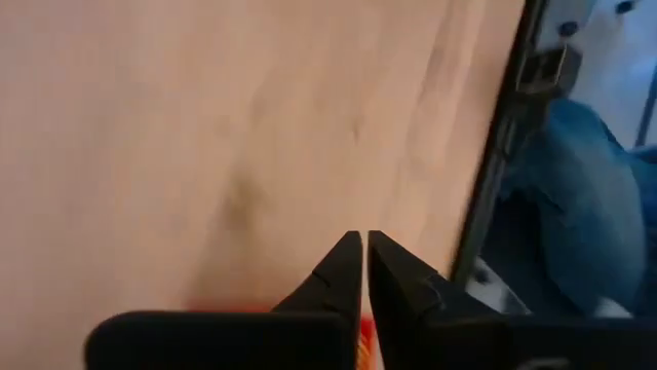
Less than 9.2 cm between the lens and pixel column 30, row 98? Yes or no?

No.

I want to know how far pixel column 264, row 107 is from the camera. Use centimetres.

27.5 cm.

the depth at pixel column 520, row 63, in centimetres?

35.3 cm.

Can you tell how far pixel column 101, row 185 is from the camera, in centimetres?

23.7 cm.

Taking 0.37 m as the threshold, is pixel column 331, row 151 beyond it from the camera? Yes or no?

No.

